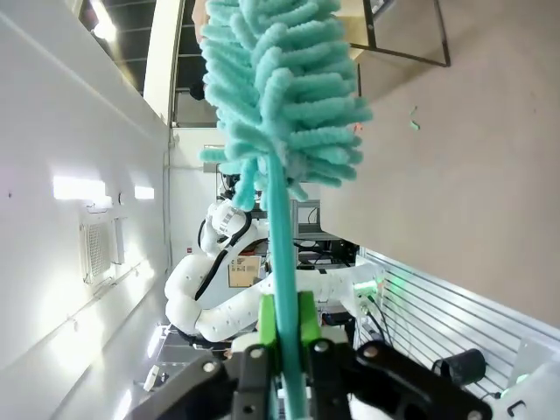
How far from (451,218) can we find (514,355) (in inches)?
11.83

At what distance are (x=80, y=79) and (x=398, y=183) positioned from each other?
290.6 cm

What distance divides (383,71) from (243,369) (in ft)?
2.493

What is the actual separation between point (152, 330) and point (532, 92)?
5.458m

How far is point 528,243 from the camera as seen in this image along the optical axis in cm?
31.4

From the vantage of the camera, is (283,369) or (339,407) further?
(283,369)

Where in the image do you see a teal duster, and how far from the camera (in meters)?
[280, 97], 0.132 meters

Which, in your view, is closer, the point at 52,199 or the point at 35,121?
the point at 35,121

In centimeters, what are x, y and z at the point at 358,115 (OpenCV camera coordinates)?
(3.8, -4.9, 14.4)

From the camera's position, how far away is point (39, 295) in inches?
69.19

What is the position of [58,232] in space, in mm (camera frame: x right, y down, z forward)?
(-1791, 132, 2110)

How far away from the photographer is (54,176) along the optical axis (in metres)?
2.055

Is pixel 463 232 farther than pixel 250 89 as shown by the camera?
Yes

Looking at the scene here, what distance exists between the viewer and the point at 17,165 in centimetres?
155.0

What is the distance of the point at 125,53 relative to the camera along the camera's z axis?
5.244 m

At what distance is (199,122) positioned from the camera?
611.6 centimetres

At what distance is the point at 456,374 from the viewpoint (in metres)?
0.507

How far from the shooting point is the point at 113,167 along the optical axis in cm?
333.9
